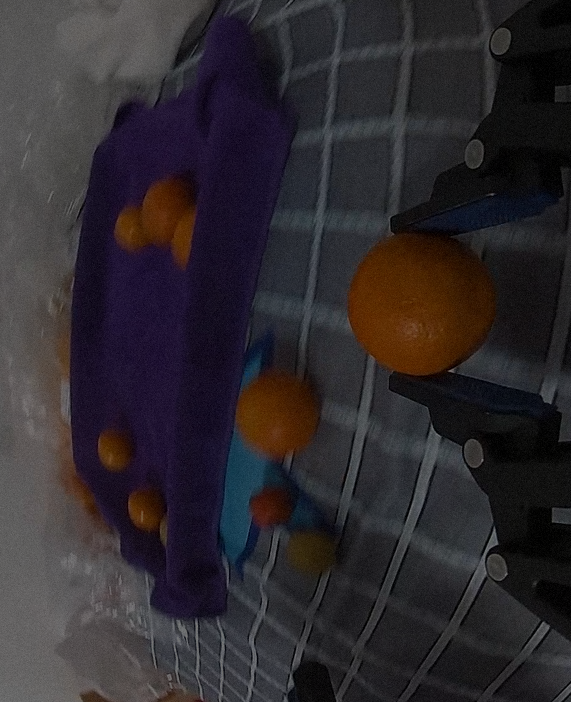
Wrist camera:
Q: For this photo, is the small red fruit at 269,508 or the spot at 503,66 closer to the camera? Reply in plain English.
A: That would be the spot at 503,66.
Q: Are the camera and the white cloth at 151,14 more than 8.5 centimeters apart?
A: yes
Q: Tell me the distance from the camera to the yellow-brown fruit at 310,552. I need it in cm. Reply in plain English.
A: Around 17.2 centimeters.
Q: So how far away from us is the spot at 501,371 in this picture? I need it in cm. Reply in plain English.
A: Approximately 11.9 centimeters.
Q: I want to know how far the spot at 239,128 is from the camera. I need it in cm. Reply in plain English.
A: I'd say 16.5 centimeters.
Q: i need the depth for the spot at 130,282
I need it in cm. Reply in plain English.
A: 30.3 centimeters from the camera.
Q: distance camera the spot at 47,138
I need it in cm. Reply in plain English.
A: Close to 33.0 centimeters.
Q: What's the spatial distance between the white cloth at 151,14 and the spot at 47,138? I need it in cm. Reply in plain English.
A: Best guess: 21.5 centimeters.
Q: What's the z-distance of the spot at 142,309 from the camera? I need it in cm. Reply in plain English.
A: 29.0 centimeters from the camera.
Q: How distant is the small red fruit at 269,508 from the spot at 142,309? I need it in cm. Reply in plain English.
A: Just about 18.3 centimeters.
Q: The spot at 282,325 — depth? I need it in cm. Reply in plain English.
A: I'd say 19.4 centimeters.
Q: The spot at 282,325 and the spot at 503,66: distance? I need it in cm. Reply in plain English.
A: Looks like 15.3 centimeters.
